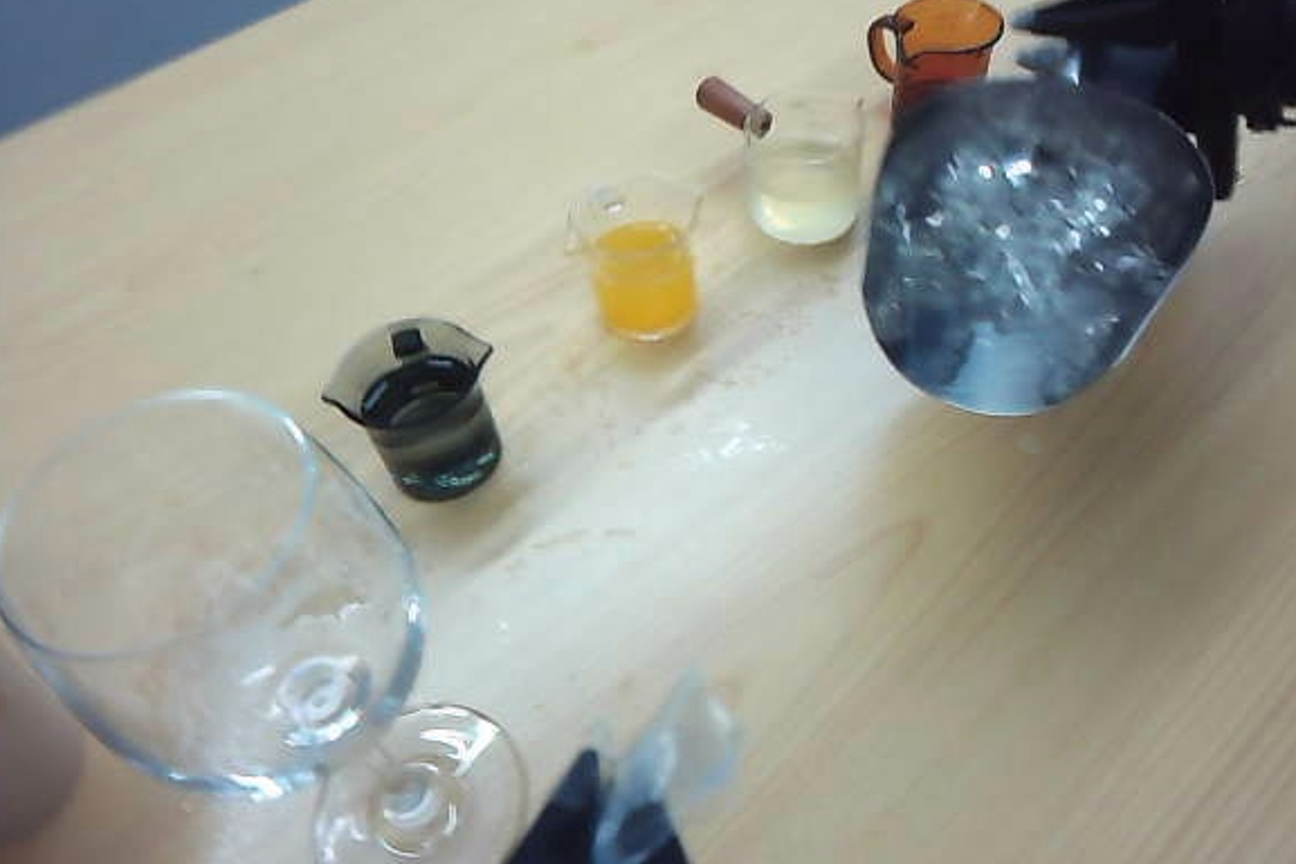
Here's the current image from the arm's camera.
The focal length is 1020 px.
Prompt: Could you figure out which of the silver ice scoop and the handle seen at (731, 106) is farther away?
Response: The handle is further away.

Prompt: Please work out how wide the silver ice scoop is. (Unit: cm) No need to be exact.
Response: Roughly 11 centimeters.

Prompt: Based on this photo, what's the distance between the handle seen at (731, 106) and the silver ice scoop seen at (1041, 207)? (Unit: cm) No need to be exact.
Response: It's about 21 centimeters.

